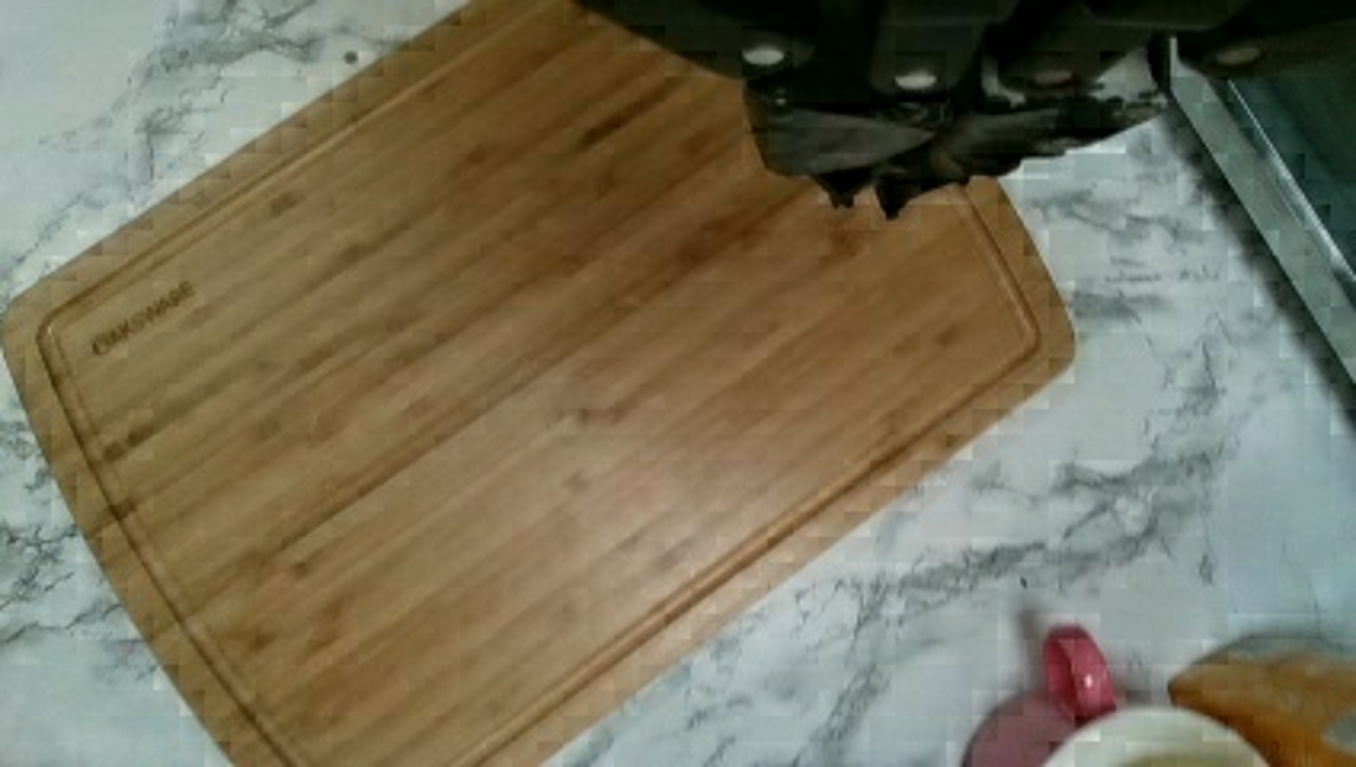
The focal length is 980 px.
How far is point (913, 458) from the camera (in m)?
0.445
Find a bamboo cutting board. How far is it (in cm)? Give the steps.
Location: (481, 385)
Edge pixels: (354, 81), (714, 629)
Apparent size = sqrt((714 - 354)**2 + (629 - 81)**2) = 656 px
True size ~ 29.7 cm
Depth = focal length * true size / apparent size = 980 * 29.7 / 656 = 44.4 cm
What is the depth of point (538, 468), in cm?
43.4
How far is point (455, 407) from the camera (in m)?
0.435
